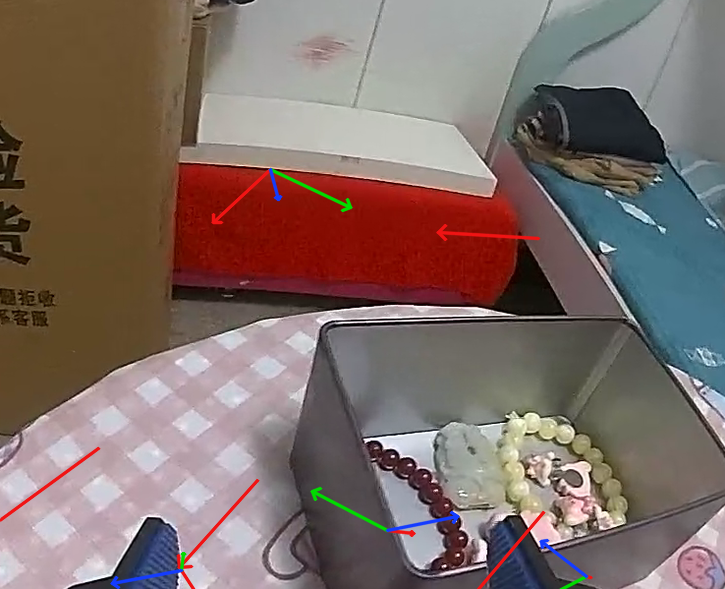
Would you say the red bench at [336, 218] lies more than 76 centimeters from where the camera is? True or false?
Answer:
True.
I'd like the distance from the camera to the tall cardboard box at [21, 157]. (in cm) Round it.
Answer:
Approximately 68 centimeters.
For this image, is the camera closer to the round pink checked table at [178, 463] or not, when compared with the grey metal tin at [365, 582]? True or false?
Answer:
False.
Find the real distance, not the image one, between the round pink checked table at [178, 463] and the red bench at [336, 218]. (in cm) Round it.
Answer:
Approximately 105 centimeters.
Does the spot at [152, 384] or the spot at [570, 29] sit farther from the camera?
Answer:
The spot at [570, 29].
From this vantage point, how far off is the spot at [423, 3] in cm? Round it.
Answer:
Approximately 135 centimeters.
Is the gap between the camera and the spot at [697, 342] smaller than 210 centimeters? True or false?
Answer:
True.
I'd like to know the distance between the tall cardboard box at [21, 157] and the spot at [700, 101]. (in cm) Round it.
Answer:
Approximately 175 centimeters.
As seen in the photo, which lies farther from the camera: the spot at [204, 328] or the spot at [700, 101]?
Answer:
The spot at [700, 101].
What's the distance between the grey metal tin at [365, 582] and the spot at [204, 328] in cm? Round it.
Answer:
Approximately 120 centimeters.
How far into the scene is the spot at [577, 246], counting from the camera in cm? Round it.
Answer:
Approximately 119 centimeters.
